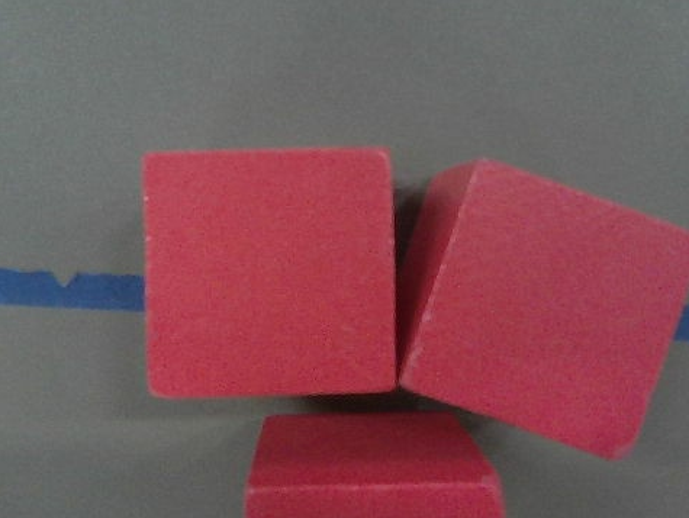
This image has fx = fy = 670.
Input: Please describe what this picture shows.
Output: Three red blocks rest close together on a grey surface, with a strip of blue tape visible behind them.
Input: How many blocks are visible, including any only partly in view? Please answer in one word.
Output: Three
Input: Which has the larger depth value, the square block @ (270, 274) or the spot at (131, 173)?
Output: spot at (131, 173)
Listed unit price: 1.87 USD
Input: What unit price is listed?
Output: 1.87 USD
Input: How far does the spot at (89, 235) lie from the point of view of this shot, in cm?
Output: 18.2
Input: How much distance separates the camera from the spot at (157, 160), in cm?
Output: 13.4
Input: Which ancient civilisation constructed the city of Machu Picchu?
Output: The Inca civilisation
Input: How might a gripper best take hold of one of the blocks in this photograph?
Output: By two opposite flat sides
